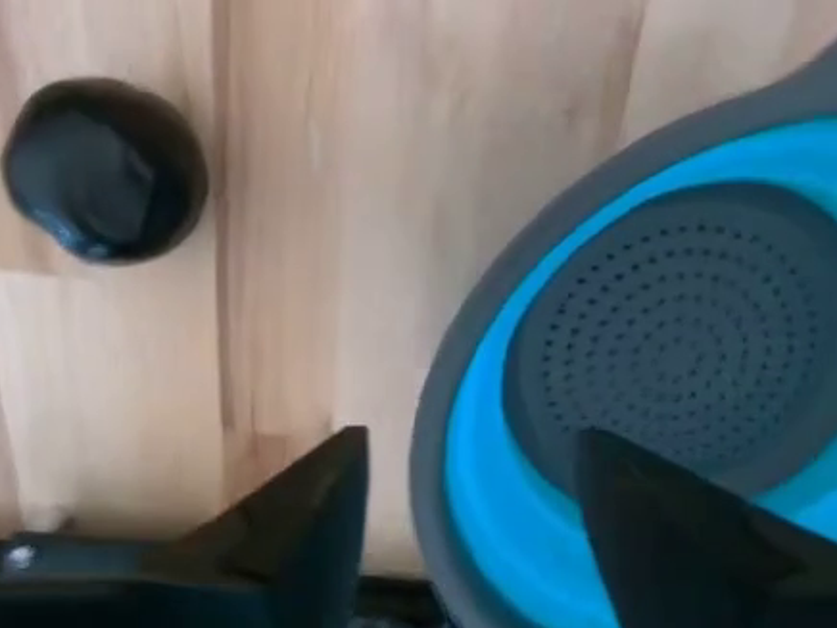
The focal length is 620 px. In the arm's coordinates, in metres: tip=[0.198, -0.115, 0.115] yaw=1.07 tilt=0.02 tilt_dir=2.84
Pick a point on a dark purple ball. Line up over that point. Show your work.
Dark purple ball: pixel (104, 171)
Where the gripper would land: (461, 364)
Gap right in the picture ~ -0.100 m
Gap up in the picture ~ 0.046 m
Picture right, in the arm's axes = (cos(yaw), sin(yaw)) = (cos(1.07), sin(1.07)) = (0.480, 0.877)
Picture up, in the arm's axes = (-sin(yaw), cos(yaw)) = (-0.877, 0.480)
Move = gap right * picture right + gap up * picture up = -0.100 * (0.480, 0.877) + 0.046 * (-0.877, 0.480) = (-0.088, -0.066) m
Goal = tip + move = (0.198, -0.115) + (-0.088, -0.066) = (0.110, -0.181) m
Distance to move = sqrt((-0.088)**2 + (-0.066)**2) = 0.110 m
Lined up to begin with (within 0.02 m)? 0.110 >= 0.02, so no
